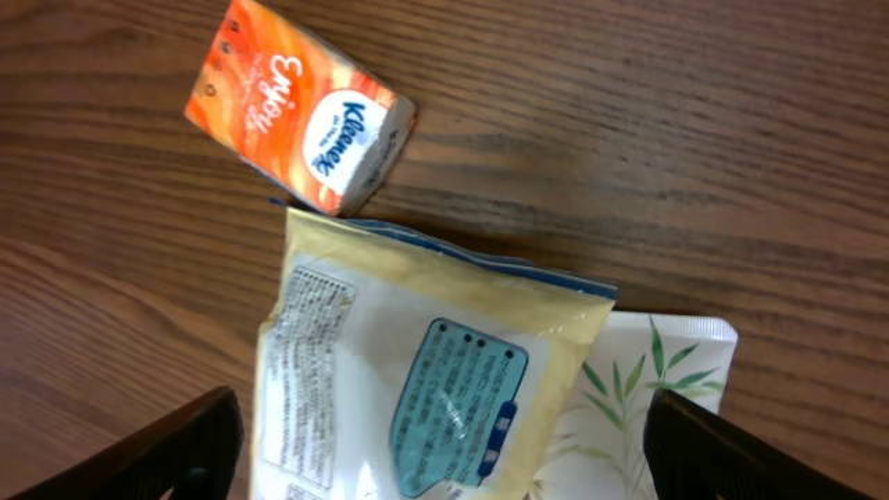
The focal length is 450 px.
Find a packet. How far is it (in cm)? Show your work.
Position in the image: (310, 118)
Edges: (210, 52), (387, 170)
Apparent span = sqrt((387 - 210)^2 + (170 - 52)^2) = 213 px
Actual span ≈ 7.6 cm
Distance from the camera = focal length * actual span / apparent span = 450 * 7.6 / 213 = 16.1 cm
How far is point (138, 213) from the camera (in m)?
0.21
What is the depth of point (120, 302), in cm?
22.4
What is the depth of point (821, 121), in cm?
14.9
